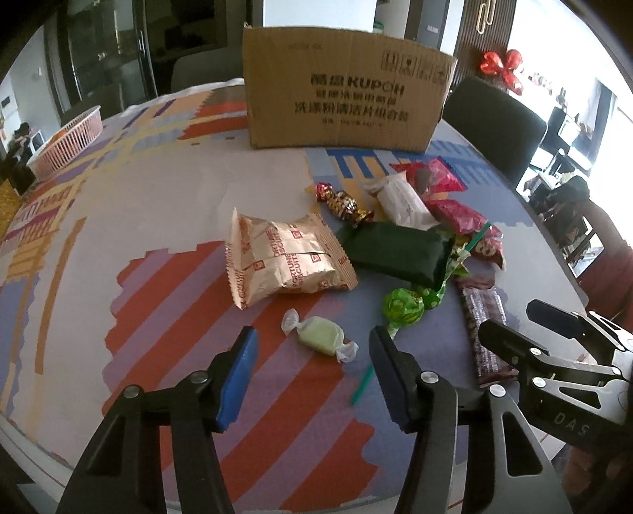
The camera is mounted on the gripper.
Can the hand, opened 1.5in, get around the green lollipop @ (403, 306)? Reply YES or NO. YES
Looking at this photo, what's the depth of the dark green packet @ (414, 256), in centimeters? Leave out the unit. 14.9
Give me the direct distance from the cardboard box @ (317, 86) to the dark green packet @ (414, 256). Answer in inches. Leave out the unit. 7.6
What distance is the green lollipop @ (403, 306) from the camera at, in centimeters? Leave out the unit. 13.5
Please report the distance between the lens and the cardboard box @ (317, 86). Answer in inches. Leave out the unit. 7.7
